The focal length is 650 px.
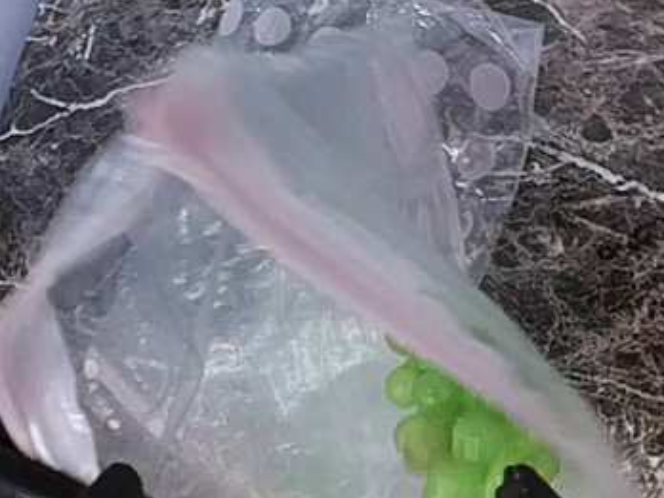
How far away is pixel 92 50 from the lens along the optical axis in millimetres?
573

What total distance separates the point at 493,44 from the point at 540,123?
5.1 cm

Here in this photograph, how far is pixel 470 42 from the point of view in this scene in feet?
1.146

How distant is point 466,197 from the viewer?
0.357m

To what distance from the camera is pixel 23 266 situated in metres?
0.550

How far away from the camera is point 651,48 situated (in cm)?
32.3

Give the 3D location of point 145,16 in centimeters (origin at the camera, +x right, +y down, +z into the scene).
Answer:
(-16.8, -20.7, 54.4)

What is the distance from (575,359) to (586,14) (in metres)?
0.197

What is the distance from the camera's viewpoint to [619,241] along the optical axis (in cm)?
31.4

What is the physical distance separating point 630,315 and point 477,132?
5.18 inches

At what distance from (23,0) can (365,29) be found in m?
0.525

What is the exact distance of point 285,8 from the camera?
1.389ft

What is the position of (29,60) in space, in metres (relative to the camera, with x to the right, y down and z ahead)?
(-0.329, -0.198, 0.634)

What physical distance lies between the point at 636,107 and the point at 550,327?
127 millimetres

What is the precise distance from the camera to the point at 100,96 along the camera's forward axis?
54.9cm

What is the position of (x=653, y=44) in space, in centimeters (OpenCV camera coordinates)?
(18.1, -11.0, 32.3)

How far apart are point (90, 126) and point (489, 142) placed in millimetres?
360

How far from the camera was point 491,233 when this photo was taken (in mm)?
348
